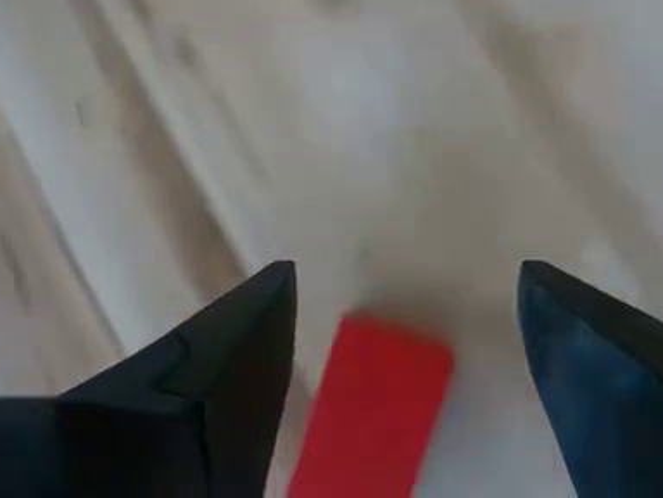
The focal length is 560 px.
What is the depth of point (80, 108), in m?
0.17
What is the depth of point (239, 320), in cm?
7.7
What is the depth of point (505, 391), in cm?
15.0
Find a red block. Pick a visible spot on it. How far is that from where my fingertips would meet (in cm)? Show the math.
Where the fingertips would meet: pixel (414, 289), depth ≈ 11.0 cm
Red block: pixel (372, 407), depth ≈ 14.6 cm
Forward = object depth - fingertip depth = 14.6 - 11.0 = 3.6 cm
Right of the fingertips ≈ -0.8 cm
Down from the fingertips ≈ 3.7 cm
Total distance = √(forward² + right² + down²) = √(3.6² + (-0.8)² + 3.7²) = 5.2 cm
